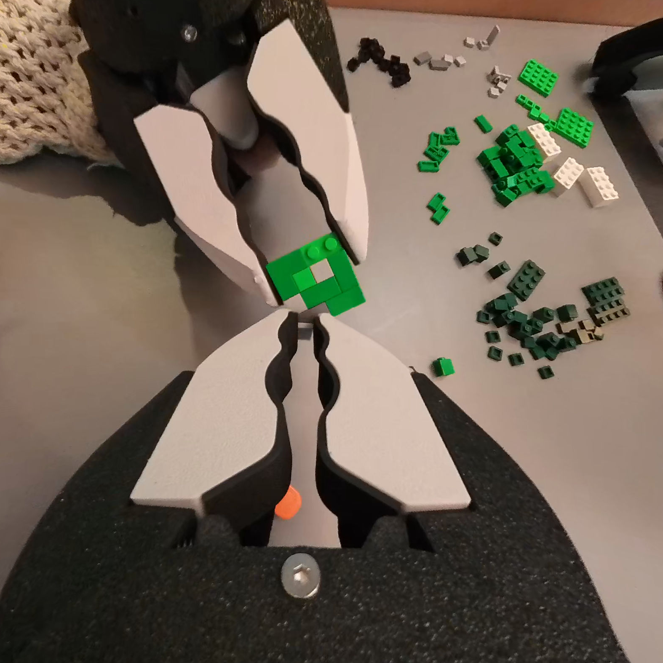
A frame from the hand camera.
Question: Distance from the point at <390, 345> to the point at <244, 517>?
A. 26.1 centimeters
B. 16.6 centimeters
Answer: B.

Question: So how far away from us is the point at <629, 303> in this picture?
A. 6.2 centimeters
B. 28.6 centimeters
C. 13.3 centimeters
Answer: B.

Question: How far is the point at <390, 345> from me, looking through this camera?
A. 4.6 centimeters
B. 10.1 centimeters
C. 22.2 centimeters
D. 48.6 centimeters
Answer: C.

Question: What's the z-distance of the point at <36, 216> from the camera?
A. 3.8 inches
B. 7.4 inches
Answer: B.

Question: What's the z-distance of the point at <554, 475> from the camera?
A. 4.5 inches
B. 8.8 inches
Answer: B.

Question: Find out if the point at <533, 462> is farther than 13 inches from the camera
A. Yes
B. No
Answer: B.

